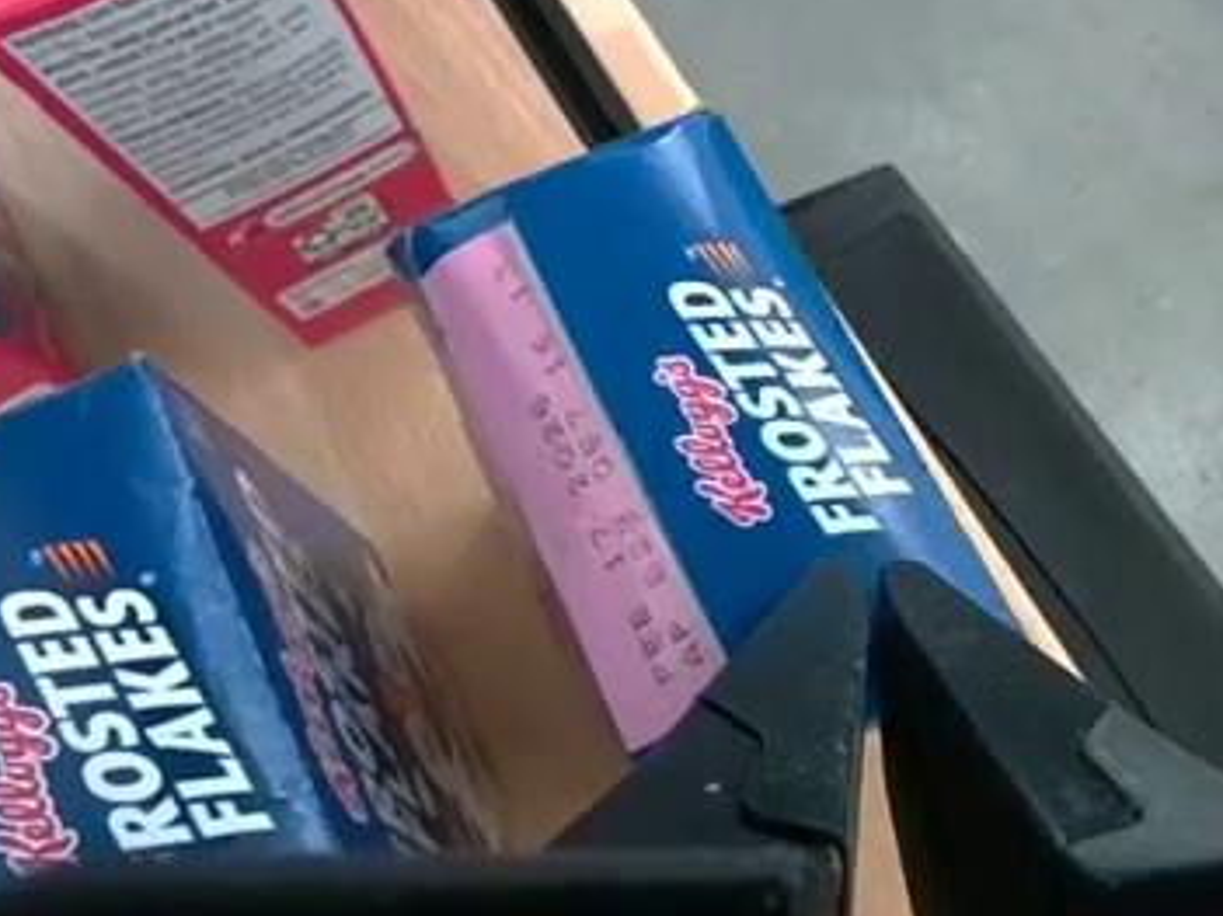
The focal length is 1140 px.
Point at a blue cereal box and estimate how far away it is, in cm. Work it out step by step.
Position in the image: (698, 451)
Edge pixels: (523, 514), (854, 350)
Span in pixels = √((854 − 523)² + (514 − 350)²) = 369 px
Physical span ≈ 4.0 cm
Distance from the camera = focal length × physical span ÷ span in pixels = 1140 × 4.0 ÷ 369 = 12.4 cm
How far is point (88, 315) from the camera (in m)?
0.24
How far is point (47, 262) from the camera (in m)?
0.24
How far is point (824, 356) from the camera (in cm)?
12.2
